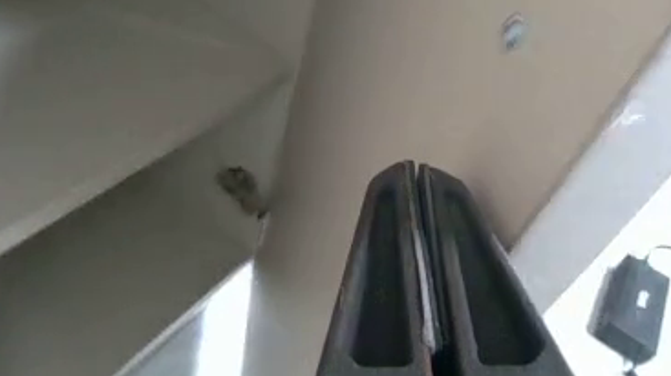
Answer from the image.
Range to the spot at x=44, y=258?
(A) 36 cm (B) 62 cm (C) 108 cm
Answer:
B
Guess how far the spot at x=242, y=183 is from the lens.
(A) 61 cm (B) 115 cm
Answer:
A
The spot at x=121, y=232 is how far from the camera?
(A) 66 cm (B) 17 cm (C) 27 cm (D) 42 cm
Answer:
A
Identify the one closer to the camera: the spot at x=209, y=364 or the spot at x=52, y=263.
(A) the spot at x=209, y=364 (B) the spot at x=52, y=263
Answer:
B
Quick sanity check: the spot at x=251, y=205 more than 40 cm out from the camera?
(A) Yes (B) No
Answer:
A
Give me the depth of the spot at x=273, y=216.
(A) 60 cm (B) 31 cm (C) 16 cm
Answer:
A
